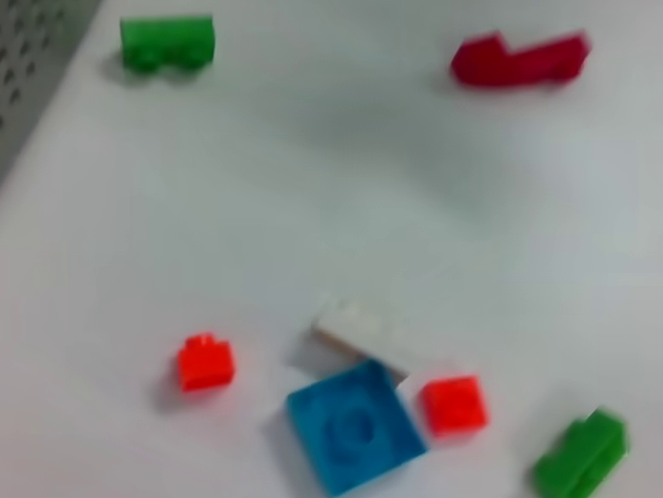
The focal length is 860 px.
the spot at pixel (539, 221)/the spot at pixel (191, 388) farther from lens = the spot at pixel (539, 221)
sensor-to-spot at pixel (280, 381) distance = 10.4 in
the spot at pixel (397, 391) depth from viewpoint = 10.6 in
